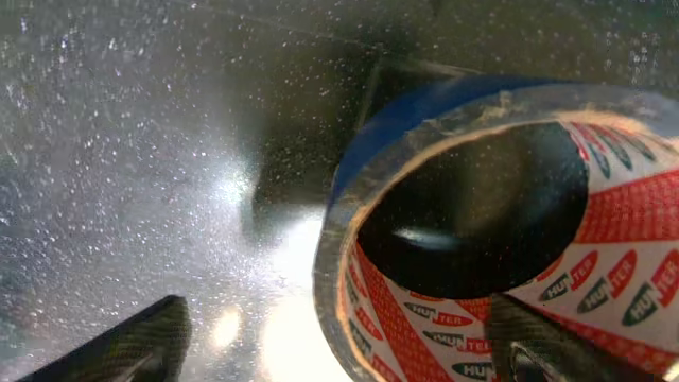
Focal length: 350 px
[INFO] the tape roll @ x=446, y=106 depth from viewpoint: 2.4 inches.
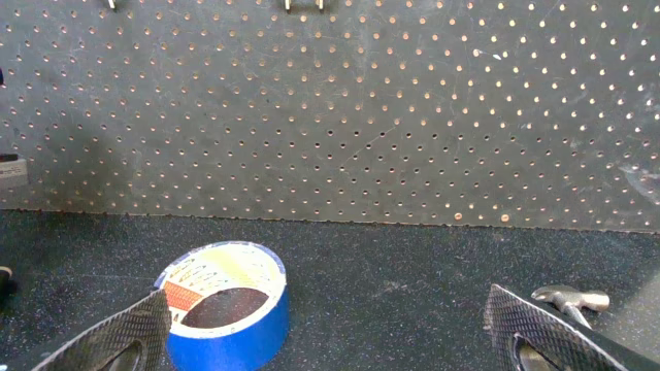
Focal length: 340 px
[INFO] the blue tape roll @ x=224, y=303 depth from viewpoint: 11.2 inches.
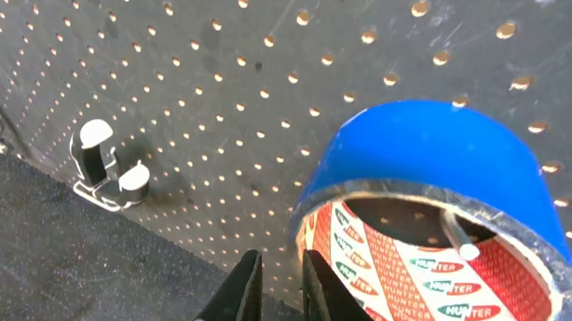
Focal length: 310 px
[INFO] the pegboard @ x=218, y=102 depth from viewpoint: 6.5 inches.
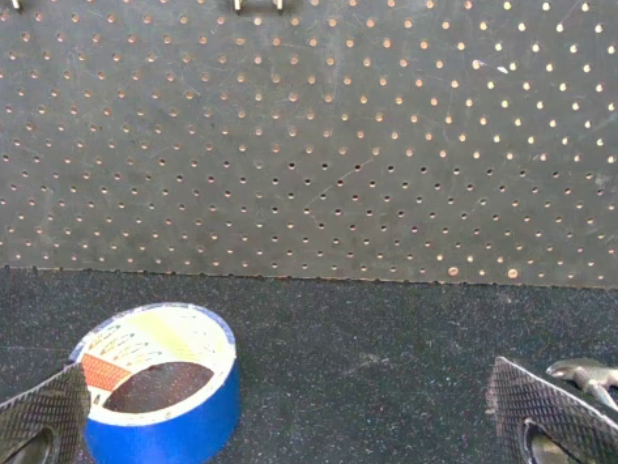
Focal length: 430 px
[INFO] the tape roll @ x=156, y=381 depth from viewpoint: 11.0 inches.
